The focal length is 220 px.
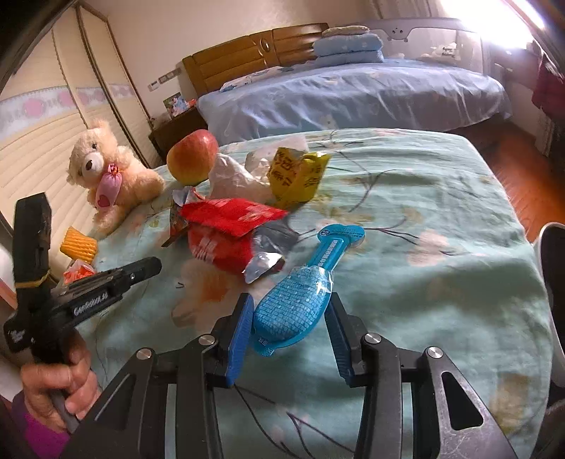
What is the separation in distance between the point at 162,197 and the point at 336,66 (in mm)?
1486

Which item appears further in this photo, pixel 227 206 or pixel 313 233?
pixel 313 233

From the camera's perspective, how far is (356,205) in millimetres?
189

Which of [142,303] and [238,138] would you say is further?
[238,138]

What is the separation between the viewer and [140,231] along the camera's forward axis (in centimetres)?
29.0

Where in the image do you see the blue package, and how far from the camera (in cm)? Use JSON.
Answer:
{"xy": [300, 303], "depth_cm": 10.6}

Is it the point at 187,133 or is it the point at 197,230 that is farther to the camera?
the point at 187,133

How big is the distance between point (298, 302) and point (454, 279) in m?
0.106

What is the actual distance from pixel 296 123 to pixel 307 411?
475 mm

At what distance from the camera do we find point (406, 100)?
1.498ft

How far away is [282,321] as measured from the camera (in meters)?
0.102

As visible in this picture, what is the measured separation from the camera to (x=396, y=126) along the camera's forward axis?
19.37 inches

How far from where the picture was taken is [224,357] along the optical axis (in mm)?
71

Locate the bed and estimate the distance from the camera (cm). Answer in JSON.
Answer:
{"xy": [441, 198], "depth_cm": 16.3}

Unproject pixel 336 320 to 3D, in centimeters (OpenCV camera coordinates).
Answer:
(2.3, 3.5, 9.2)

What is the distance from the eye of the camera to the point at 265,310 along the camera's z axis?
0.357 ft

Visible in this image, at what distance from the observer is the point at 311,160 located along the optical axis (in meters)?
0.175

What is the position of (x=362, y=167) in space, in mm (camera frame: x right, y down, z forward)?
(86, -83, 224)

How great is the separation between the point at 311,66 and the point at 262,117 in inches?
58.29
